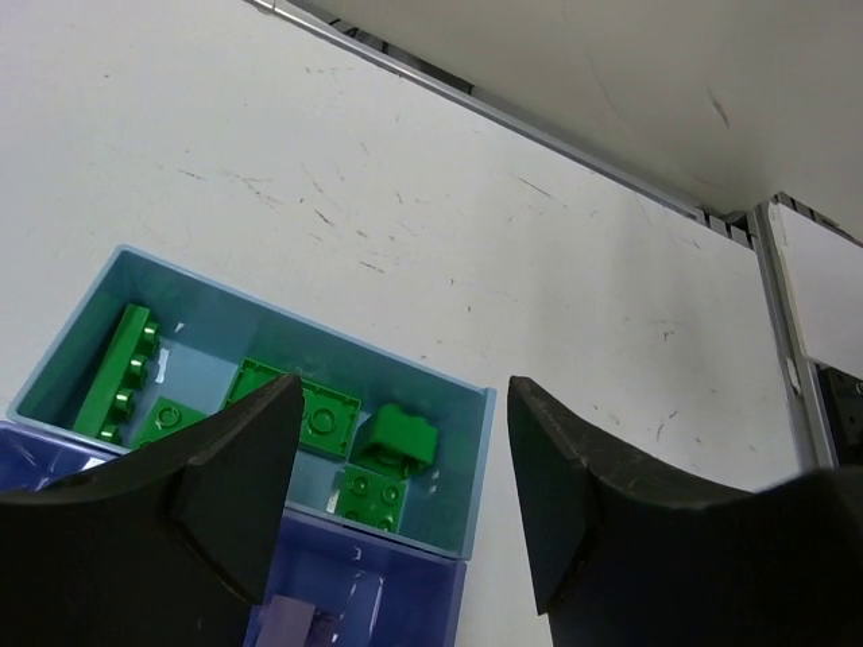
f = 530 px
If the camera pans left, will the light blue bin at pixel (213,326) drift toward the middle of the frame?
Yes

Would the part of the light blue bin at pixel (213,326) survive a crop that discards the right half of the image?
Yes

